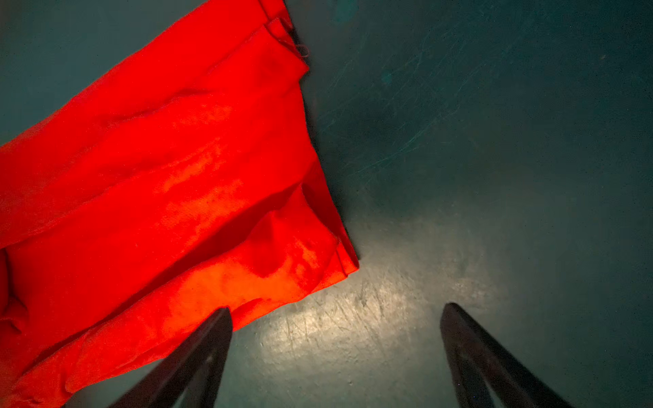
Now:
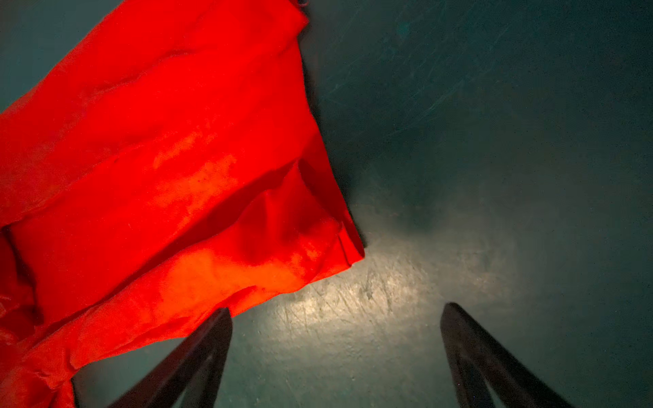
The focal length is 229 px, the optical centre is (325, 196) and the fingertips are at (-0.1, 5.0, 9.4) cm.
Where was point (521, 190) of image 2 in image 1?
[486, 207]
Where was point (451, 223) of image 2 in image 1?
[432, 236]
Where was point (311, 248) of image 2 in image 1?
[313, 260]
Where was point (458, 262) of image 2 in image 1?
[439, 270]
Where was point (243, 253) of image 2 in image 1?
[252, 267]
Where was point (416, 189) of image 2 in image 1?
[401, 207]
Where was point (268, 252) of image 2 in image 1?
[274, 264]
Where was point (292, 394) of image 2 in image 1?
[293, 404]
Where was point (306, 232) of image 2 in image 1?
[308, 245]
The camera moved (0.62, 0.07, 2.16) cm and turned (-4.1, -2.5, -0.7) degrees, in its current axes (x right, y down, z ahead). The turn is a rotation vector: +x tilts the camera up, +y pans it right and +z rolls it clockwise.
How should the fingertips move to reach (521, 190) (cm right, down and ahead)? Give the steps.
Match in image 1: (486, 207)
Lens distortion: small
With the camera's turn undone = (486, 207) rotated by (4.1, 2.5, 0.7) degrees = (501, 193)
Parallax in x = 501 - 521 = -20 px
Pixels from centre = 501 - 325 = 176 px
Depth = (focal length * move right - pixels from centre * move ahead) / parallax = (229 * 0.62 - 176 * 2.16) / (-20) = (141.98 - 380.16) / (-20) = -238.18 / (-20) = 11.9 cm
Right of the camera = (x - centre x) * depth / focal length = (521 - 325) * 11.9 / 229 = 10.2 cm
Down from the camera = (y - centre y) * depth / focal length = (190 - 196) * 11.9 / 229 = -0.3 cm
Offset = (right, down, depth) - fingertips = (10.2, -0.3, 11.9) - (-0.1, 5.0, 9.4) = (10.3, -5.3, 2.5) cm
Would the fingertips close on that exact spot? no
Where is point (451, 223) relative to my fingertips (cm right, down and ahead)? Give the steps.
Match in image 1: (432, 236)
Lens distortion: small
With the camera's turn undone = (432, 236) rotated by (4.1, 2.5, 0.7) degrees = (443, 221)
Parallax in x = 443 - 451 = -8 px, too small to triangulate
Depth by eye: about 13.4 cm
Right of the camera = (x - centre x) * depth / focal length = (451 - 325) * 13.4 / 229 = 7.4 cm
Down from the camera = (y - centre y) * depth / focal length = (223 - 196) * 13.4 / 229 = 1.6 cm
Offset = (right, down, depth) - fingertips = (7.4, 1.6, 13.4) - (-0.1, 5.0, 9.4) = (7.5, -3.4, 4.0) cm
Would the fingertips close on that exact spot? no
